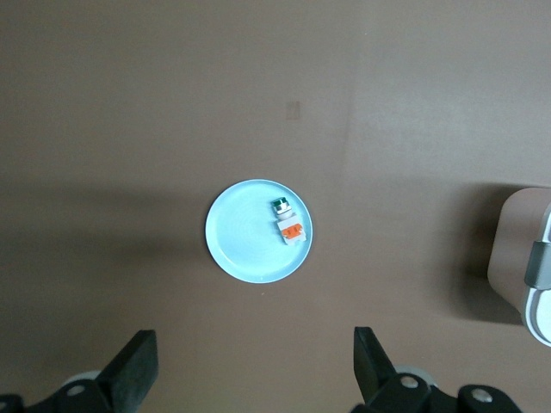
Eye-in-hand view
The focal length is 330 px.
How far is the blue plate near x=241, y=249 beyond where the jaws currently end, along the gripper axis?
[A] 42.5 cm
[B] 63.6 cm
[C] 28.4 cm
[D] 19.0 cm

A

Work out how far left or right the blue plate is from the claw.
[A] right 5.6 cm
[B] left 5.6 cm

B

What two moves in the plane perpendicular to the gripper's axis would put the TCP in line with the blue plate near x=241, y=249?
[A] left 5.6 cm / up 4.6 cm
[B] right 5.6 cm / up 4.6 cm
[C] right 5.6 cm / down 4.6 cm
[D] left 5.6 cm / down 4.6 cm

D

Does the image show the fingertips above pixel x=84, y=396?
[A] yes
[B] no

A

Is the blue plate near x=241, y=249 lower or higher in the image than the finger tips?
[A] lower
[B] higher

B

